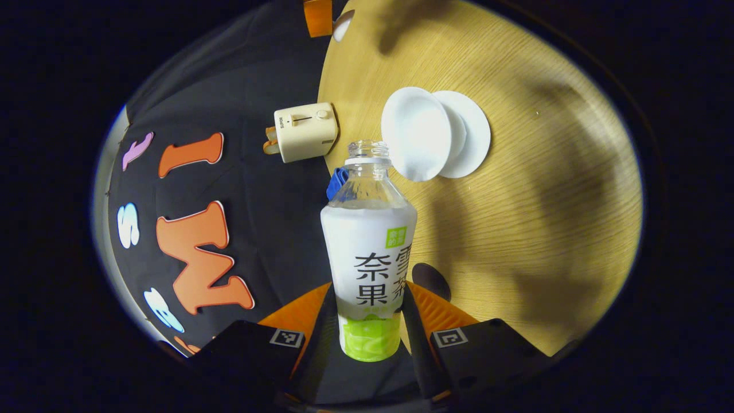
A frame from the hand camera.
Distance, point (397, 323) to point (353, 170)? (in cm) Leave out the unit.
12.5
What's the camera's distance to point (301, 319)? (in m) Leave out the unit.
0.083
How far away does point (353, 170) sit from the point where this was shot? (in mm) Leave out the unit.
103
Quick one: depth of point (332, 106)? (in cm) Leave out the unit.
36.9
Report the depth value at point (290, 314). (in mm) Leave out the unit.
87
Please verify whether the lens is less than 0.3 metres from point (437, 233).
Yes
